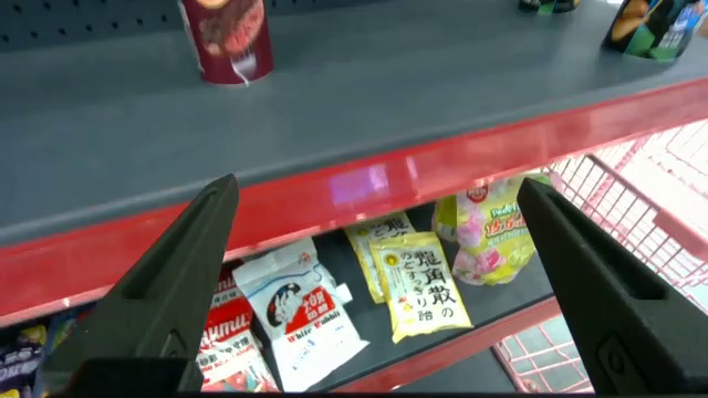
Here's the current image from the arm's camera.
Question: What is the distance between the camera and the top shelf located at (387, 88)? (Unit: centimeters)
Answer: The top shelf located at (387, 88) lies at roughly 30.1 centimeters from the camera.

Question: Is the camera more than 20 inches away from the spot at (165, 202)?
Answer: No.

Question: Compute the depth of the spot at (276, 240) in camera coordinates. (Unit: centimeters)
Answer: Measured from the camera, the spot at (276, 240) is 23.5 centimeters away.

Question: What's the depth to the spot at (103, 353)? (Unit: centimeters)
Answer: The depth of the spot at (103, 353) is 6.4 centimeters.

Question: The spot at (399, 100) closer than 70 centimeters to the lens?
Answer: Yes.

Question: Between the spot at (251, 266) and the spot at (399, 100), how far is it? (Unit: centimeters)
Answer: In the real scene, the spot at (399, 100) and the spot at (251, 266) are separated by 42.2 centimeters, point to point.

